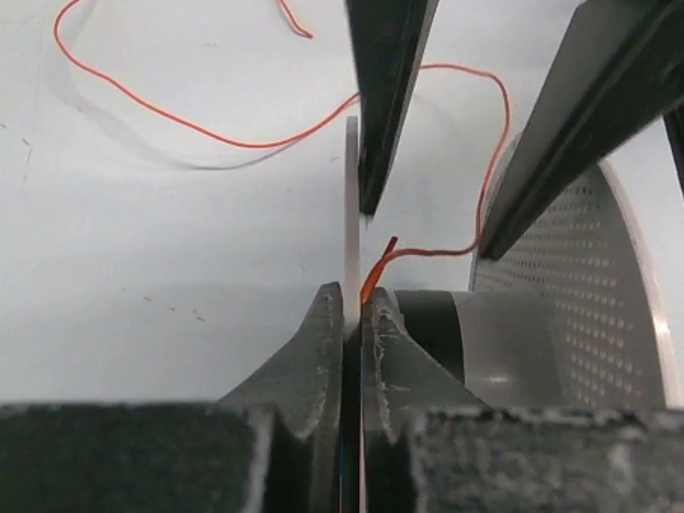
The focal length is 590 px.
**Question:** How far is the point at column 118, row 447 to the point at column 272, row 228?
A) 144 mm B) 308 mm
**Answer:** B

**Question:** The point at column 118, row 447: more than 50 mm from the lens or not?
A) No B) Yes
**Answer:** A

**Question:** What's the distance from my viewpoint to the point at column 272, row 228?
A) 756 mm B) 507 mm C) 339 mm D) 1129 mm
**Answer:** C

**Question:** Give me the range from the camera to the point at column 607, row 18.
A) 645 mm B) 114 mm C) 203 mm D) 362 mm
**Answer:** B

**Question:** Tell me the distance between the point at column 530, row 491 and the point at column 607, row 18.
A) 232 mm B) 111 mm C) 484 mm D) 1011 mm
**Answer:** B

